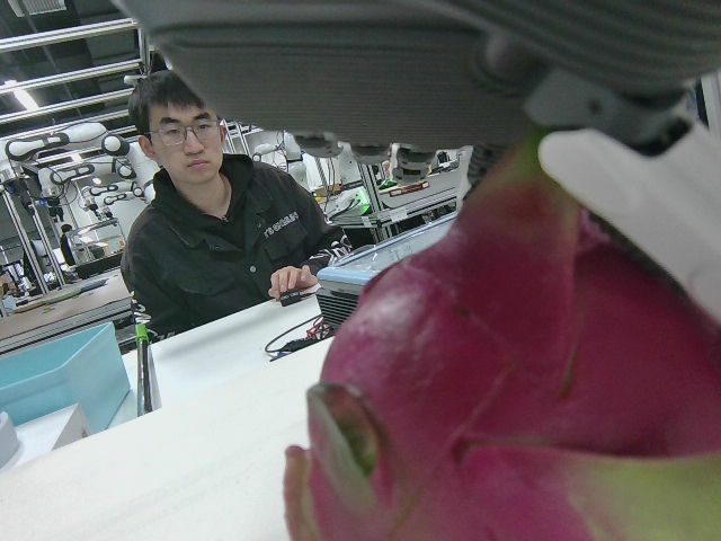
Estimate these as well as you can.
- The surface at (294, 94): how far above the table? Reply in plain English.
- Its height is 14.0 centimeters.
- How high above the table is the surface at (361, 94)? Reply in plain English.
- It's 13.6 centimeters up.
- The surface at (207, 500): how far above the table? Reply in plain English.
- Its height is 0.0 centimeters.
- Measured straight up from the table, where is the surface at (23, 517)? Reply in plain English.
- It's 0.0 centimeters up.
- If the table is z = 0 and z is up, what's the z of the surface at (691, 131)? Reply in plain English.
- It's 11.6 centimeters up.
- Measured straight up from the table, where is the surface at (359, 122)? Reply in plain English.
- It's 13.3 centimeters up.
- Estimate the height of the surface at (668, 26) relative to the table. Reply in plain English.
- It's 13.0 centimeters up.
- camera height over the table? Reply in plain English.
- It's 12.3 centimeters up.
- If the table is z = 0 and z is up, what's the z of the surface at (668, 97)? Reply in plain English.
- It's 12.1 centimeters up.
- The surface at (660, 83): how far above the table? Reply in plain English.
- It's 12.3 centimeters up.
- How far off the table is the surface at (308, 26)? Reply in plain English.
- Its height is 14.6 centimeters.
